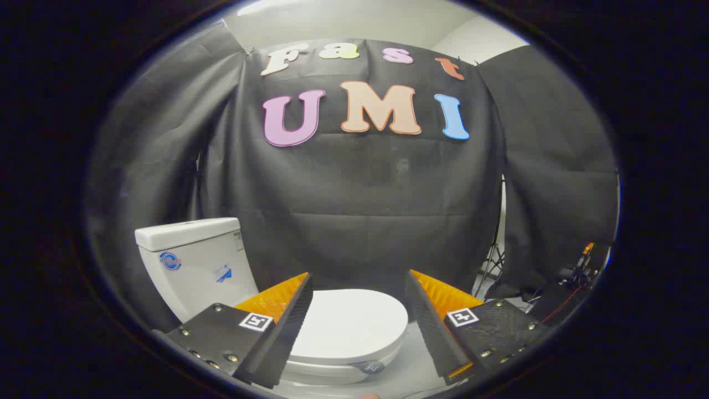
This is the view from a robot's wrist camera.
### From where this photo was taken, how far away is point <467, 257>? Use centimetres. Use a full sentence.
The camera's distance to point <467, 257> comes out to 78.3 centimetres.

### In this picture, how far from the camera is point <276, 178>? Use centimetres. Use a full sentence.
Judging by eye, point <276, 178> is 73.3 centimetres from the camera.

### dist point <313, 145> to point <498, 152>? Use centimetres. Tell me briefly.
Straight-line distance, point <313, 145> to point <498, 152>: 104.8 centimetres.

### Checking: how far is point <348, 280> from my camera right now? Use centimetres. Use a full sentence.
The distance between the lens and point <348, 280> is 74.2 centimetres.

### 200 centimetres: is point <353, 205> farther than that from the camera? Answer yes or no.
No

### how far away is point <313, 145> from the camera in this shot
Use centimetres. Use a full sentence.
Judging by eye, point <313, 145> is 74.5 centimetres from the camera.

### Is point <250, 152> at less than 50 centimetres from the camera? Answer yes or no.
No

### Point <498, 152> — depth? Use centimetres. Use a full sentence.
The camera sees point <498, 152> at a depth of 81.7 centimetres.

